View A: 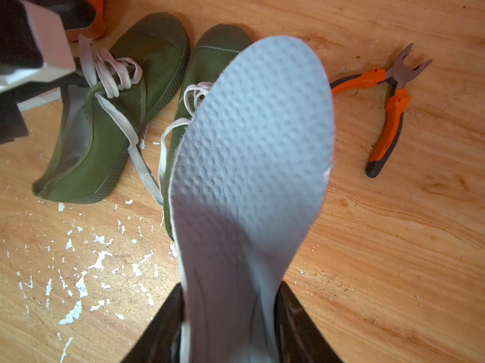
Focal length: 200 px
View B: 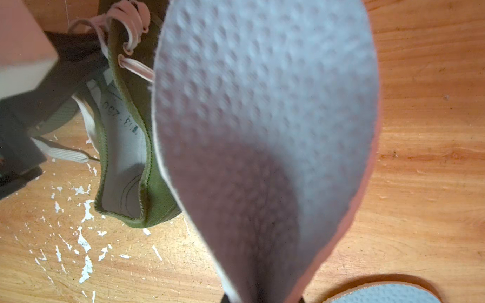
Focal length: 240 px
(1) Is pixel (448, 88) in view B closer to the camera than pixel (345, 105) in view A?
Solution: yes
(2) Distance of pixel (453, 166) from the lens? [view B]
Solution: ~0.180m
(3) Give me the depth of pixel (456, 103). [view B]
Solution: ~0.177m
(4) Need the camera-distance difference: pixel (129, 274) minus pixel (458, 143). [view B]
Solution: ~0.120m
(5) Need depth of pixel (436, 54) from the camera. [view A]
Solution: ~0.280m
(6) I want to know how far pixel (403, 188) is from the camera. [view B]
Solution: ~0.193m
